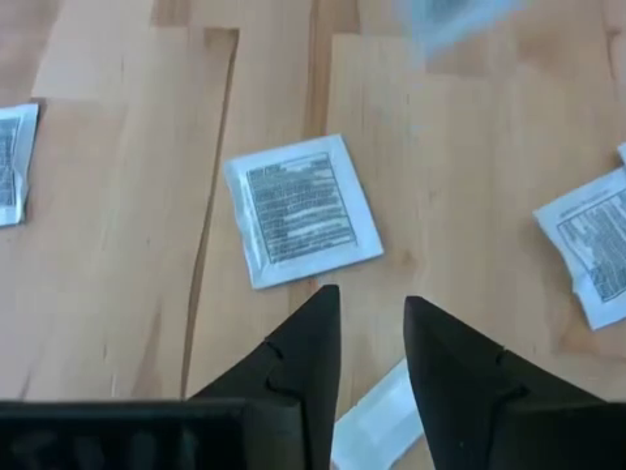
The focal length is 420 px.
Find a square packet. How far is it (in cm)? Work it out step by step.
Pixel: (300, 208)
Edge pixels: (237, 227), (363, 191)
Apparent size = √((363 − 237)² + (227 − 191)²) = 131 px
Real size ≈ 5.2 cm
Distance = focal length × real size ÷ apparent size = 420 × 5.2 ÷ 131 = 16.7 cm
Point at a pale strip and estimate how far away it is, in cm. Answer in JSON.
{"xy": [371, 421], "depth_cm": 14.4}
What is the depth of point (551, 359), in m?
0.152
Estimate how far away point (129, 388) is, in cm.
14.6
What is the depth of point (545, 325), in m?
0.156
